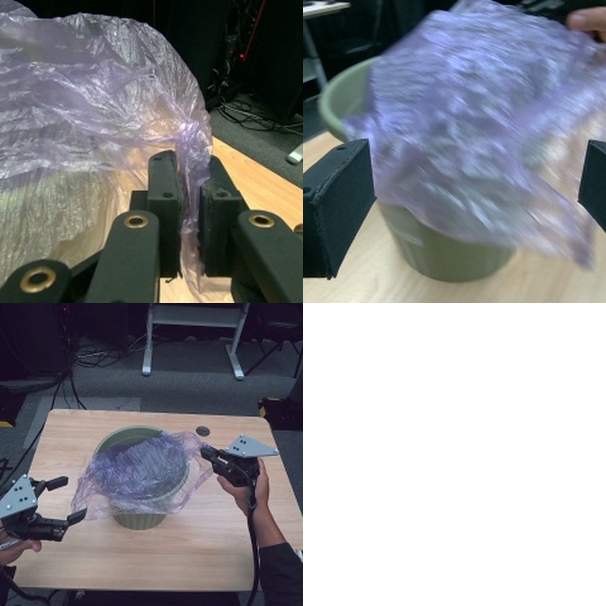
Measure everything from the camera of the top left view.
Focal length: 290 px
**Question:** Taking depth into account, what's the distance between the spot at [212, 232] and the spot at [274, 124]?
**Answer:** Approx. 2.00m

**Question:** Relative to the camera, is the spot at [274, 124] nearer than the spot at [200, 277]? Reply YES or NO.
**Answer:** NO

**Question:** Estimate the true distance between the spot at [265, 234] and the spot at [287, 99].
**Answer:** Approx. 1.78m

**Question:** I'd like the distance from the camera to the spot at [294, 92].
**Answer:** Approx. 1.58m

